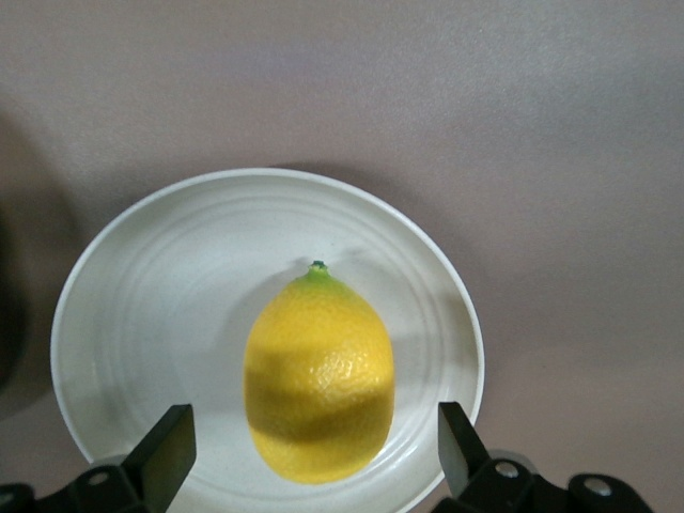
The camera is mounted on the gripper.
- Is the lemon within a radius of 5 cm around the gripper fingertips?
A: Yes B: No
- A: Yes
